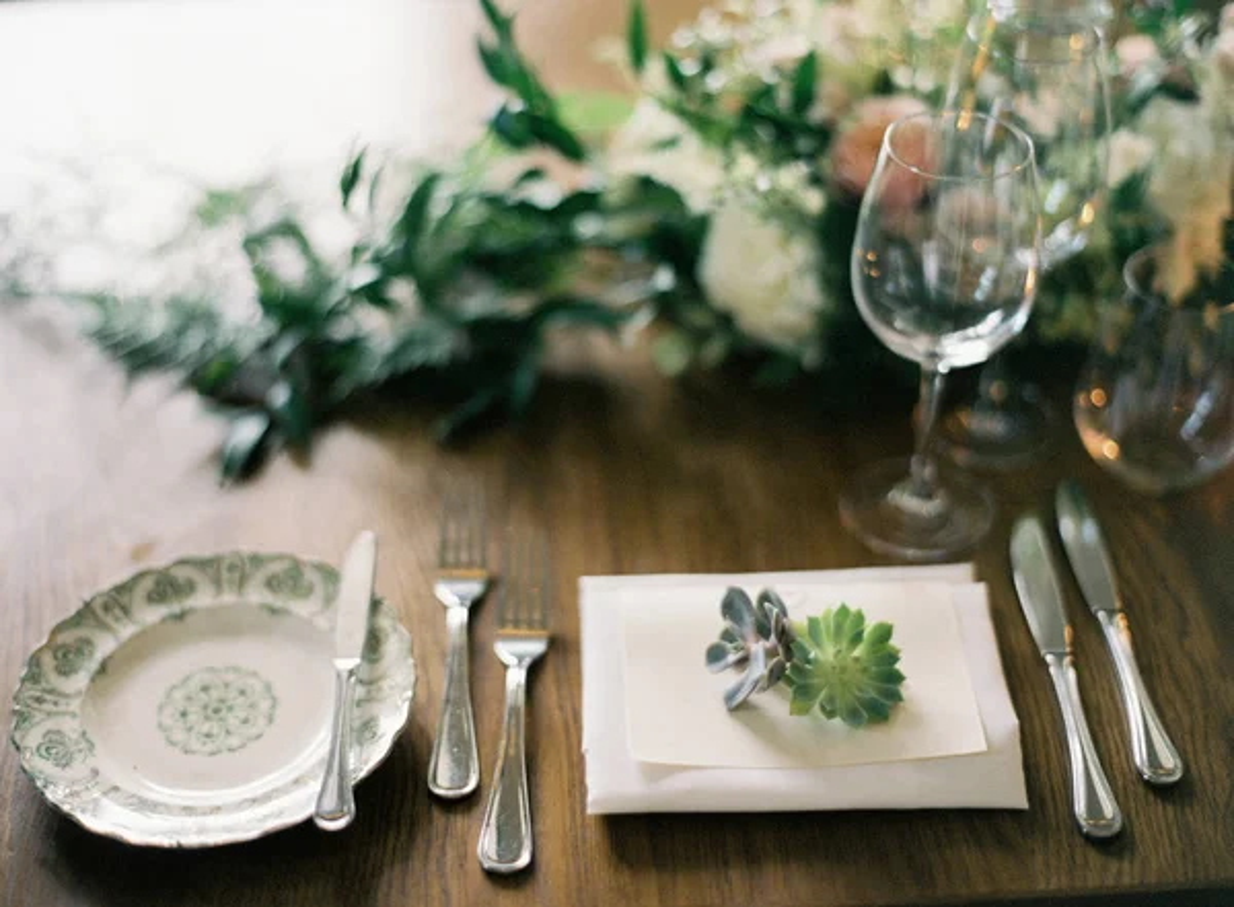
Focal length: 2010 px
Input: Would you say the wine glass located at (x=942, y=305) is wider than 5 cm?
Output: yes
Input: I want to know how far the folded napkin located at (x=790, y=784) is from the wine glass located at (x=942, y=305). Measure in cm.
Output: 23.3
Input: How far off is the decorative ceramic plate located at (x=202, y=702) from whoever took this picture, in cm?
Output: 85.1
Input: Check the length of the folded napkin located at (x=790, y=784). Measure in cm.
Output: 17.6
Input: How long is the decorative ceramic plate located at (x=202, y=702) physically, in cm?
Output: 16.9
